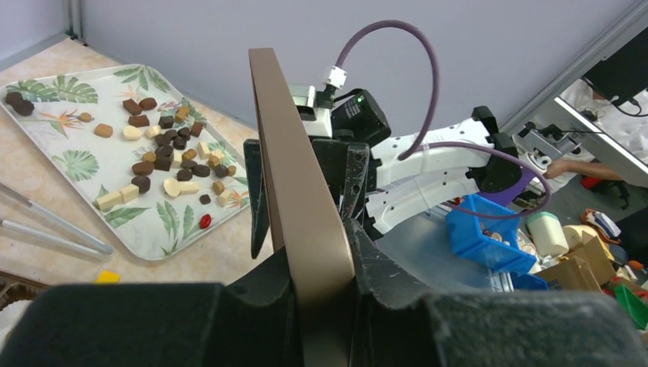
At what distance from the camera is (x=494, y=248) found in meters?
0.854

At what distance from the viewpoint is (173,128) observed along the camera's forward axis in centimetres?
73.4

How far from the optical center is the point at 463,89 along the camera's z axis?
0.763 metres

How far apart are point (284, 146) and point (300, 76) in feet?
2.352

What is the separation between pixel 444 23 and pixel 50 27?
0.856 m

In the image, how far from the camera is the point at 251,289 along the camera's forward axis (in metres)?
0.076

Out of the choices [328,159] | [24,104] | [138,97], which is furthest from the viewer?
[138,97]

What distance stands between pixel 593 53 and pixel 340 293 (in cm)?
85.0

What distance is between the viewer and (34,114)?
0.610 metres

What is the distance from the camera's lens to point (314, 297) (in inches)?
3.28

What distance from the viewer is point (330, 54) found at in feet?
2.466

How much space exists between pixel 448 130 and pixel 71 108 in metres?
0.704

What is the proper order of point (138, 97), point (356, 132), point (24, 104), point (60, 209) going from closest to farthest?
point (356, 132) → point (60, 209) → point (24, 104) → point (138, 97)

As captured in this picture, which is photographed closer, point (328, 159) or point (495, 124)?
point (328, 159)

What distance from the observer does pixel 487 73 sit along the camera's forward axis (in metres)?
0.731

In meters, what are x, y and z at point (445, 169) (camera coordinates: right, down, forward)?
(0.205, -0.024, 0.556)

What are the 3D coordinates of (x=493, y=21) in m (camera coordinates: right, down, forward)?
(0.343, -0.326, 0.658)

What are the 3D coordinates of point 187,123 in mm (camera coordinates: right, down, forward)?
(-312, -136, 759)

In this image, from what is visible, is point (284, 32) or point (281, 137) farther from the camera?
point (284, 32)

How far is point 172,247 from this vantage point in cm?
57.8

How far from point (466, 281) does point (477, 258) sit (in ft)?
0.256

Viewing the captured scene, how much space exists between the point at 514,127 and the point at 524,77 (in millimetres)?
131

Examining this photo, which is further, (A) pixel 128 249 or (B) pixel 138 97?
(B) pixel 138 97
